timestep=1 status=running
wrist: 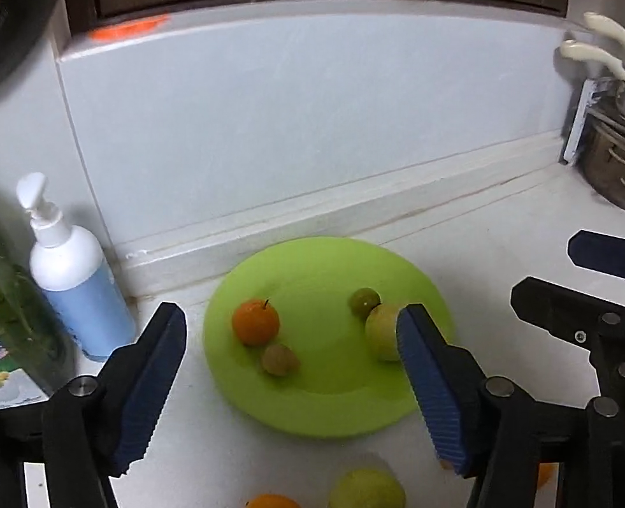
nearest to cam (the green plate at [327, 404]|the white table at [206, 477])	white table
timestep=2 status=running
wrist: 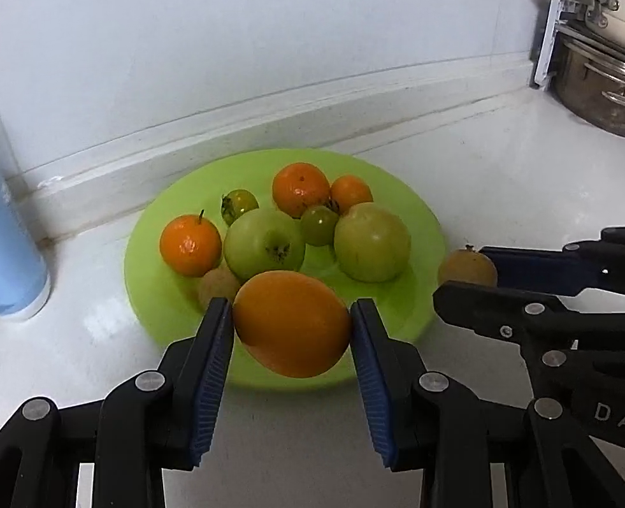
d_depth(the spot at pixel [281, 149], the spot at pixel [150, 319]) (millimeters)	126
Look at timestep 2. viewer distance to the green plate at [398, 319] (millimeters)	228
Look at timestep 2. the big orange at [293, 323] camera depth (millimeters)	111
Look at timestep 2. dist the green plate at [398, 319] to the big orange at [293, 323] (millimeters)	132
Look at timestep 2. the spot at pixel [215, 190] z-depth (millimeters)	309
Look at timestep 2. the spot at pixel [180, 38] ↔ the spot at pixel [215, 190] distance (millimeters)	127
